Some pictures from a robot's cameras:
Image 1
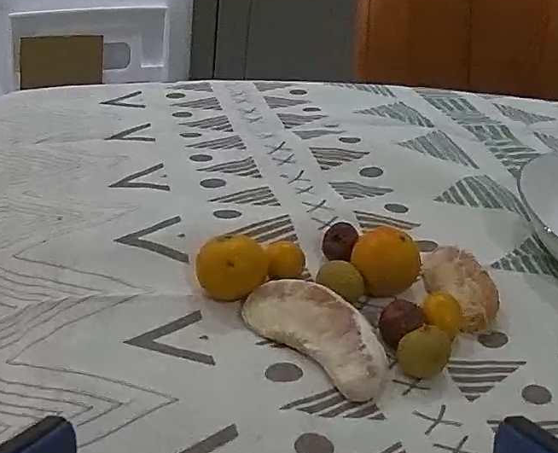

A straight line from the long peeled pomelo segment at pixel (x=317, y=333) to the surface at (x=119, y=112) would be 33.7 cm long.
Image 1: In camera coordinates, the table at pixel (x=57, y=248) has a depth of 36.9 cm.
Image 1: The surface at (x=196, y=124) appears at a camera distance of 54.9 cm.
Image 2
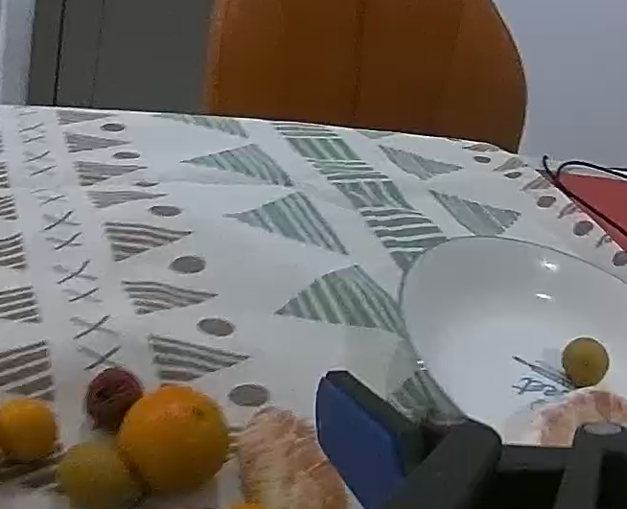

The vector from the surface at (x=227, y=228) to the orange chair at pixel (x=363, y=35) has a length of 55.0 cm.
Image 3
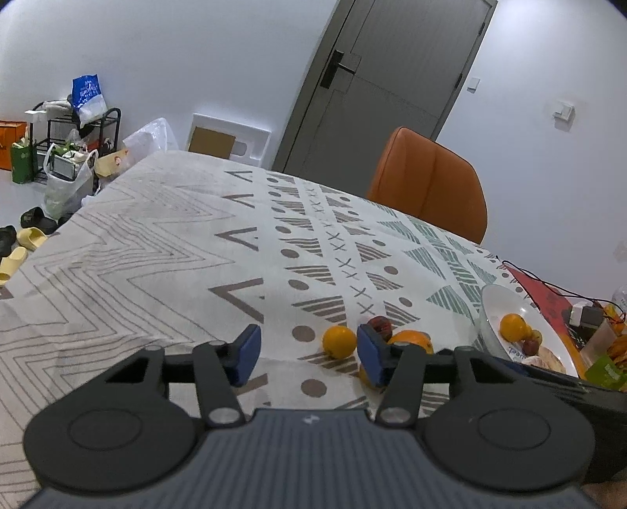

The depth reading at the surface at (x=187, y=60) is 118.8 cm.
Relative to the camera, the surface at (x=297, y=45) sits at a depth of 123.0 cm.
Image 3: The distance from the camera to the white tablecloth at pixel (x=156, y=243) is 22.7 cm.
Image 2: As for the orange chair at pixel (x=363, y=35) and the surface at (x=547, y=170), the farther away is the orange chair at pixel (x=363, y=35).
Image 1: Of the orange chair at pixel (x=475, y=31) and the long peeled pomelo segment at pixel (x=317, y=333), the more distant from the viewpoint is the orange chair.
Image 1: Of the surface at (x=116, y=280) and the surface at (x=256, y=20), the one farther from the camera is the surface at (x=256, y=20).
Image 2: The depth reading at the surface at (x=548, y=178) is 60.9 cm.
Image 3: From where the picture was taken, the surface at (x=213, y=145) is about 146.1 cm away.
